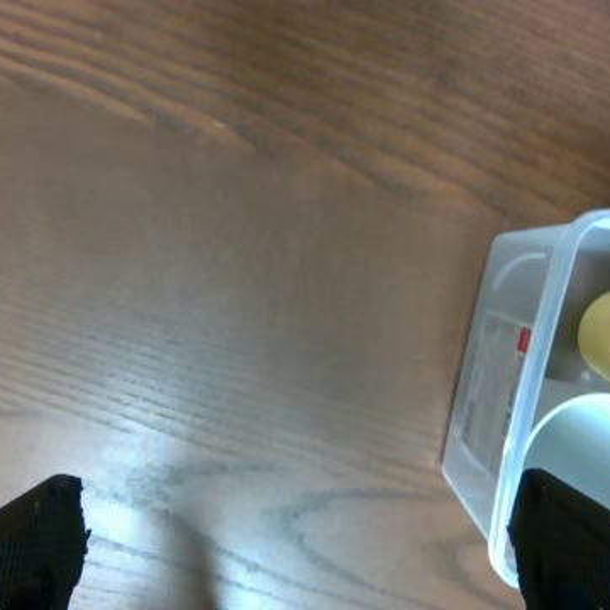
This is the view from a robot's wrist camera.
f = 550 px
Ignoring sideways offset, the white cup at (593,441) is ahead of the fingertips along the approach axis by 6.0 in.
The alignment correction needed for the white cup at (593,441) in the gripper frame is 6.2 in right and 4.5 in down.
